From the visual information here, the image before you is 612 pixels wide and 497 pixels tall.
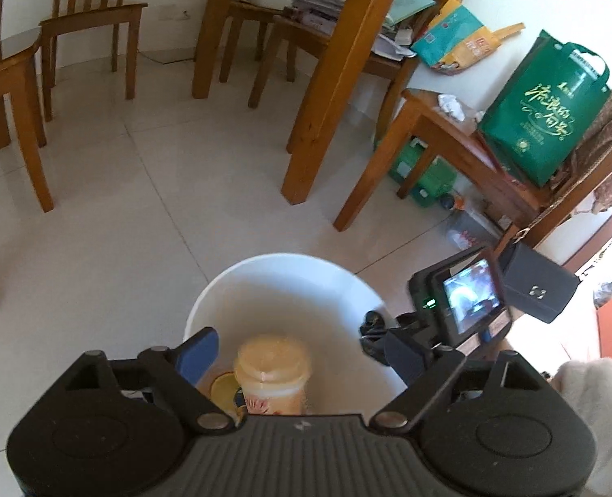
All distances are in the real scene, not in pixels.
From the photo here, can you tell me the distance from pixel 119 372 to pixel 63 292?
0.575m

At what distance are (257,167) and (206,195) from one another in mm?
202

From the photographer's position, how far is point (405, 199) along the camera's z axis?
1.057 m

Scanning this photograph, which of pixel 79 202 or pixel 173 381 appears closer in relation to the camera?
pixel 173 381

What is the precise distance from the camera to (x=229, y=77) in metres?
1.258

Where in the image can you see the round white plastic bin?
[265, 262]

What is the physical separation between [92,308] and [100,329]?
0.048 m

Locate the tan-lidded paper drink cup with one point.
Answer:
(272,367)

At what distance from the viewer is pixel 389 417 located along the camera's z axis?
5.9cm

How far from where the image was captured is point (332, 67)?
1.852ft

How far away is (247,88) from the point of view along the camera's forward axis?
4.004 feet

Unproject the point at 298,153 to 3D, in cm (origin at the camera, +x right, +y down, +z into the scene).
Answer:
(-2.0, -23.9, 73.1)

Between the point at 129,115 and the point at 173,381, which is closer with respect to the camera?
the point at 173,381

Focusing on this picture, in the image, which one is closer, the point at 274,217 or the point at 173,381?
the point at 173,381

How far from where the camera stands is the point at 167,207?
670 millimetres

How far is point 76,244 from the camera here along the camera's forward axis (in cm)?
52.6

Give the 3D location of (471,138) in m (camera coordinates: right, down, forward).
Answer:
(0.305, -0.207, 0.468)

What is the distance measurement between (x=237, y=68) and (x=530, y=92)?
1.427 meters

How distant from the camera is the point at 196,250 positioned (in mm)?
622
